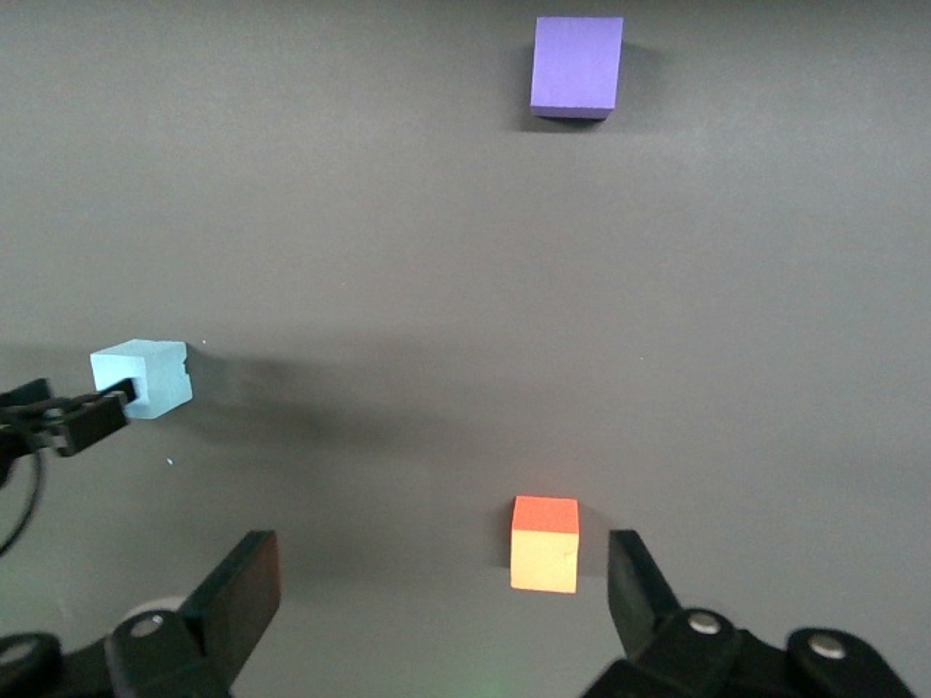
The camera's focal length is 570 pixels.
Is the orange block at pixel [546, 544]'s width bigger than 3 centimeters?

Yes.

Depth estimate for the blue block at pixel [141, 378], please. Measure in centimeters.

Approx. 52.5 centimeters.

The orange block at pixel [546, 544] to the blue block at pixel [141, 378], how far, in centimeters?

Approx. 40.5 centimeters.

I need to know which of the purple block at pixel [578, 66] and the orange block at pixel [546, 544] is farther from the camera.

The orange block.

